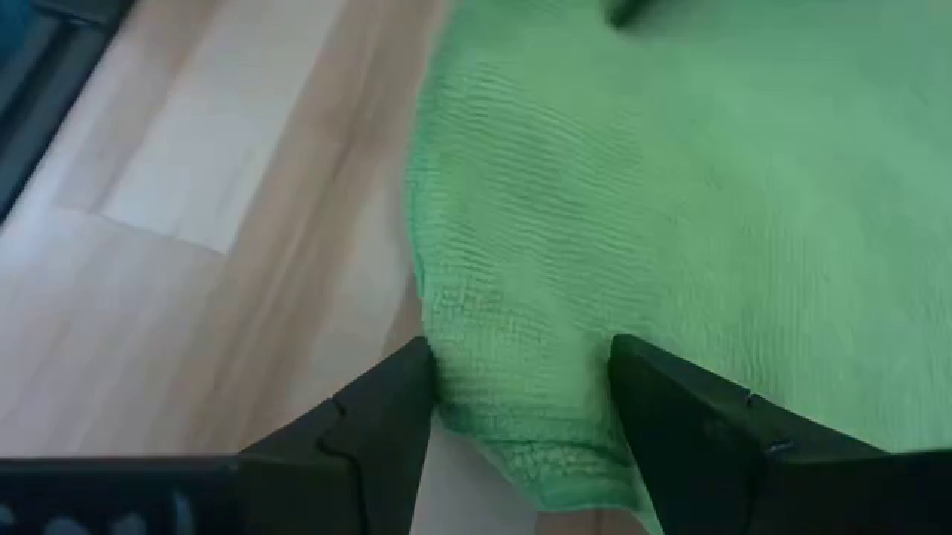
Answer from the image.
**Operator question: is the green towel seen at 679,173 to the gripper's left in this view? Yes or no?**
no

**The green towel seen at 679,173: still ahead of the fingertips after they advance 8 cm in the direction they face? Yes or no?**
no

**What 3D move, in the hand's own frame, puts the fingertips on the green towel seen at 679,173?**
4.3 cm to the right; 3.5 cm up; 3.5 cm forward

